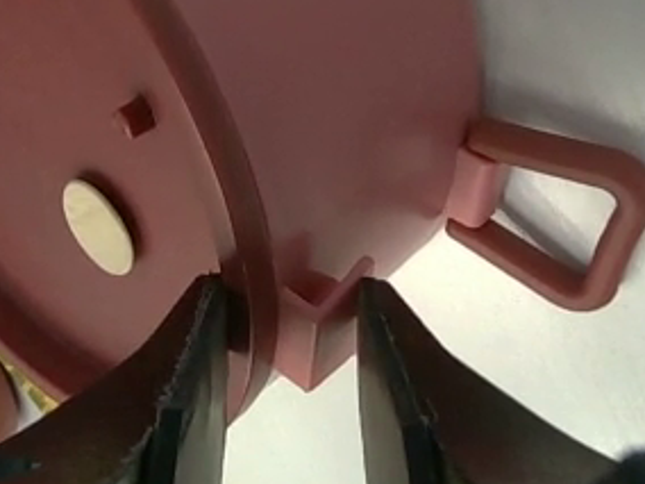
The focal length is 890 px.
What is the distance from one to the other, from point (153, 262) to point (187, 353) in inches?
2.60

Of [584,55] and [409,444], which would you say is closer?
[409,444]

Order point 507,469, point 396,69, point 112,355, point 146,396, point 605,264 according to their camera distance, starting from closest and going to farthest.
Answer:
point 507,469 < point 146,396 < point 396,69 < point 605,264 < point 112,355

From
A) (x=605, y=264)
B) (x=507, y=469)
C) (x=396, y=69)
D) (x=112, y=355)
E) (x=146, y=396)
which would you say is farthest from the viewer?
(x=112, y=355)

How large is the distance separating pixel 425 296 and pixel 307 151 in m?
0.10

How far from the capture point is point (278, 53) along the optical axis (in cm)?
12.7

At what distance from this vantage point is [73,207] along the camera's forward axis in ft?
0.58

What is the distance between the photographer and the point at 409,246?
17.6cm

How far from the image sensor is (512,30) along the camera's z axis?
0.17 m

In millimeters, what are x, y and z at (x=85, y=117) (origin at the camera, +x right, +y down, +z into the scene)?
(-43, -23, 159)

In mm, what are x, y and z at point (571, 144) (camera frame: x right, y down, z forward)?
(46, -18, 165)

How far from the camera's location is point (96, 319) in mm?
206

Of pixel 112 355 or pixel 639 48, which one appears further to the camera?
pixel 112 355

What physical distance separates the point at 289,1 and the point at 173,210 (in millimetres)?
45

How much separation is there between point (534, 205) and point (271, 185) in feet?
0.25

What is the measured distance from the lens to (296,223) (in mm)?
135

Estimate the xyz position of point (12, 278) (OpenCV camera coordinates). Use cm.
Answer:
(-7.9, 0.9, 22.5)

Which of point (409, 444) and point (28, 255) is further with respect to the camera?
point (28, 255)

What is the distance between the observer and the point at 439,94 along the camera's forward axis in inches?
6.20

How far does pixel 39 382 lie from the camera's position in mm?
222

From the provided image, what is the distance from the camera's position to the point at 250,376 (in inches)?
5.77
